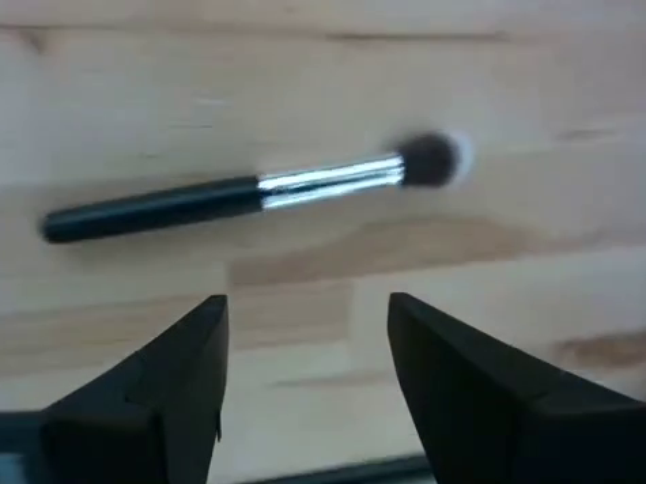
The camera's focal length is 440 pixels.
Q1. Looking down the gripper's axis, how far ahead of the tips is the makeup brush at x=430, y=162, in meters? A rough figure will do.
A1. 0.06 m or so.

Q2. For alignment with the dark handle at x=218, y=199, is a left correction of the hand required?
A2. Yes.

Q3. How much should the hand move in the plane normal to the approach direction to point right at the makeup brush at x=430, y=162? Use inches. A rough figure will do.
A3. Shift 2 in right and 1 in up.

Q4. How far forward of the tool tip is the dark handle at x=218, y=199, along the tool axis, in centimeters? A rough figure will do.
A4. That'd be 5 cm.

